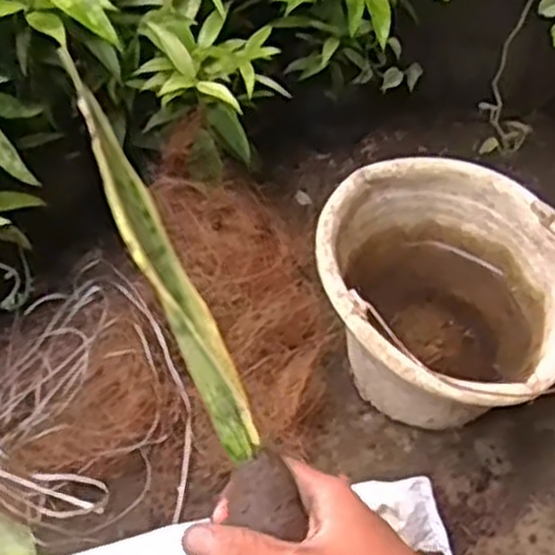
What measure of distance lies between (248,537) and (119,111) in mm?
518

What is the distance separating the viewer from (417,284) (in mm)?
881

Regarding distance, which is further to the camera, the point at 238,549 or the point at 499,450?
the point at 499,450

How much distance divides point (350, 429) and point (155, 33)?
405 millimetres

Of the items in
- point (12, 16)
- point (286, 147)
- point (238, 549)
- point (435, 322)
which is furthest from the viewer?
point (286, 147)

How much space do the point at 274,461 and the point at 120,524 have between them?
13.44 inches

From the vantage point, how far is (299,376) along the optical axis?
0.724 metres

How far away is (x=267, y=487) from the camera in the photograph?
42.1cm

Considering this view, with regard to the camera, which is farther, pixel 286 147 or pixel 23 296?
pixel 286 147

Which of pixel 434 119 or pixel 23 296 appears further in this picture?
pixel 434 119

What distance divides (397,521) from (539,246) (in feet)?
0.901

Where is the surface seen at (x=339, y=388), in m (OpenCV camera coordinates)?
(0.062, 0.110, 0.804)

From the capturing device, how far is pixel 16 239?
81.6cm

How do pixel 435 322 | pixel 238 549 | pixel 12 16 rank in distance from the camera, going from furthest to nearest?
pixel 435 322
pixel 12 16
pixel 238 549

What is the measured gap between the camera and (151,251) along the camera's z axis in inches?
17.52

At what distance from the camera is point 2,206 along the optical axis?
31.47 inches

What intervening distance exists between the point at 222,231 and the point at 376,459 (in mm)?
262

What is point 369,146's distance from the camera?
0.994m

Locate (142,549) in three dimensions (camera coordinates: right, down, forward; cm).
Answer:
(-11.0, 22.4, 68.1)

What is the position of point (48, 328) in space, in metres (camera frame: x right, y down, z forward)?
(-0.220, 0.051, 0.821)

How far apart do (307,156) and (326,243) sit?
332mm

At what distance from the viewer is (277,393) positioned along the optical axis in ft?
2.420

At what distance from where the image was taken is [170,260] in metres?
0.447
